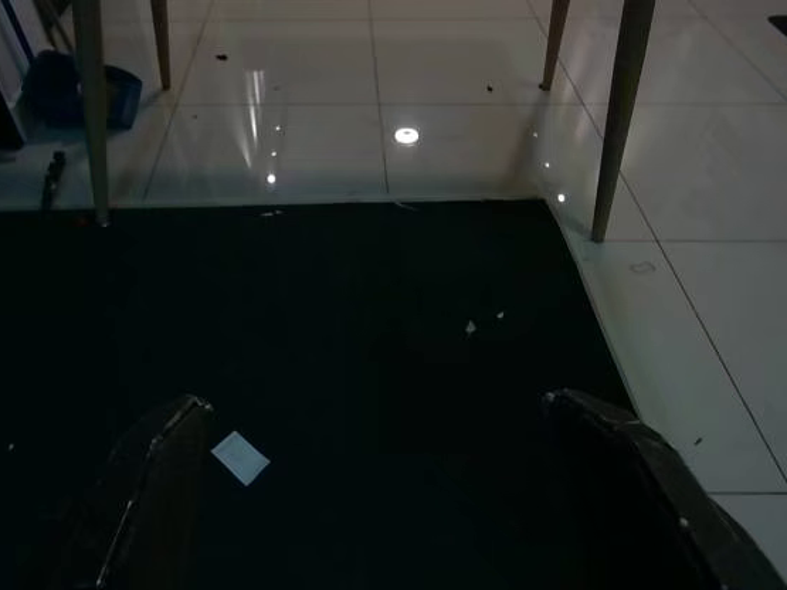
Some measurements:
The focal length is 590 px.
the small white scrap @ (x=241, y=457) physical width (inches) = 2.0
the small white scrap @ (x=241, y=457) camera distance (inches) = 34.6
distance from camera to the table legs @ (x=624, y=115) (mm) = 1009
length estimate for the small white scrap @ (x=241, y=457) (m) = 0.077
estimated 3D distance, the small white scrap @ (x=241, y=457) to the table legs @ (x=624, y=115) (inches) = 34.0
